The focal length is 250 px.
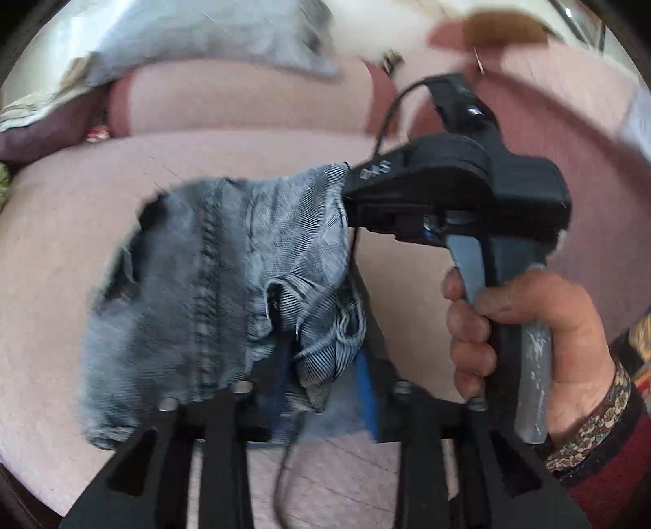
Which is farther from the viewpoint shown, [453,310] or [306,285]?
[306,285]

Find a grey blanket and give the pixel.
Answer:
[204,41]

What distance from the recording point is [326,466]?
13.2 centimetres

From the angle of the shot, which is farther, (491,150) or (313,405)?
(313,405)

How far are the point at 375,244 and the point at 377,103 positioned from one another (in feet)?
1.611

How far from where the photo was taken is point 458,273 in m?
0.100

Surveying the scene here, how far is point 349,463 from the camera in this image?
0.136m

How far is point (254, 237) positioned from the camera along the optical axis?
161 mm

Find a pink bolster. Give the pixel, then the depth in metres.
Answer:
[244,102], 0.460 metres

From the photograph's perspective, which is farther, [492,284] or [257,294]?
[257,294]

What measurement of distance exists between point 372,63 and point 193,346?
33.24 inches

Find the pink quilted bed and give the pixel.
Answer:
(53, 244)

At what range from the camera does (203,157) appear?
1.148 ft

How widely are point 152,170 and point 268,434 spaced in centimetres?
41.2

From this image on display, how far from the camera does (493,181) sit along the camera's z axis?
0.068 m

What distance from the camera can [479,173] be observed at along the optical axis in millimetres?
67

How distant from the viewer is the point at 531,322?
0.073 meters

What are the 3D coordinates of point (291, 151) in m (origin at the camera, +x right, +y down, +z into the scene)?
(-0.060, -0.222, 0.414)

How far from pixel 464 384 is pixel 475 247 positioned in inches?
2.36

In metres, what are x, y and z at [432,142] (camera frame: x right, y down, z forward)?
(0.042, -0.051, 0.081)
